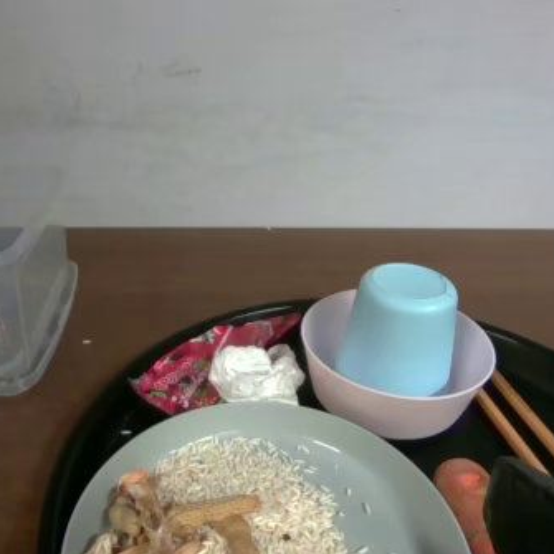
<question>If the red wrapper were dragged vertically to the bottom of the photo, would the bottom-left quarter contain it?
A) yes B) no</question>
<answer>A</answer>
<question>For a narrow frame that holds only half the photo, right or left, which half should go in so the red wrapper is excluded?
A) right B) left</question>
<answer>A</answer>
